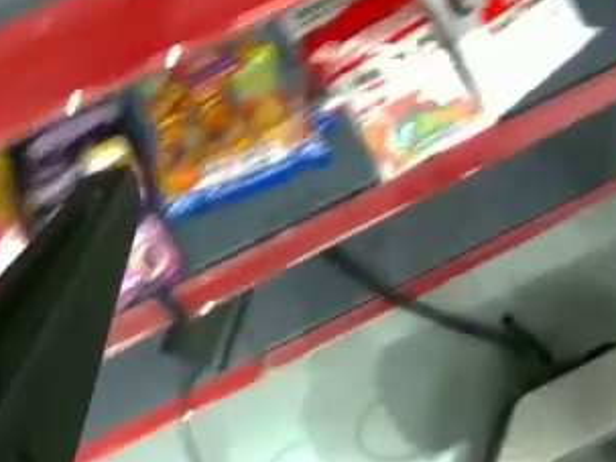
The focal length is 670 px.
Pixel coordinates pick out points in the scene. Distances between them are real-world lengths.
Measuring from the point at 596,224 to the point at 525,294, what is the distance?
17.1 cm

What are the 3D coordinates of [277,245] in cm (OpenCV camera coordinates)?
(-2.8, 1.4, 62.6)

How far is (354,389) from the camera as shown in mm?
1050

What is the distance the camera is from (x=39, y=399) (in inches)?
3.38

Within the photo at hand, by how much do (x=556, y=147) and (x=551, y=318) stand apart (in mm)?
279

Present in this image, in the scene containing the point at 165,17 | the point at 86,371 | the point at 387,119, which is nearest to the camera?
the point at 86,371

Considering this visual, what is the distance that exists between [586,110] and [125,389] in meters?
0.723

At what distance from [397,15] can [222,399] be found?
677 millimetres

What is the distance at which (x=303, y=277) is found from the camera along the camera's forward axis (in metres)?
1.009

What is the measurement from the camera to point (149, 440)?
1.048 meters

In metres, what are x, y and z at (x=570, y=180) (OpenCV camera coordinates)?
(0.406, -0.077, 0.992)

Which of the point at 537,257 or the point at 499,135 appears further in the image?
the point at 537,257

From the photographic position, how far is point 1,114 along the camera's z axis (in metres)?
0.266

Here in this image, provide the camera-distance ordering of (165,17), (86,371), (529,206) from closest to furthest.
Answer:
(86,371)
(165,17)
(529,206)

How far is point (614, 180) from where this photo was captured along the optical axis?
99.1 centimetres

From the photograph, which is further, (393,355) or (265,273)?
(393,355)

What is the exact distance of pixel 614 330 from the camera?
1056mm

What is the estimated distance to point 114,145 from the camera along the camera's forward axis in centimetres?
63.6

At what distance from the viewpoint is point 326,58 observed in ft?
2.025

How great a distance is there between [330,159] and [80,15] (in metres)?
0.393

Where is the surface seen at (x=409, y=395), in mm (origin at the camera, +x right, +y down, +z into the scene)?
(164, 265, 1048)

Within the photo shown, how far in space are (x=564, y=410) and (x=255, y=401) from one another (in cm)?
47.1

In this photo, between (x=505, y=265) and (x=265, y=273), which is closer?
(x=265, y=273)
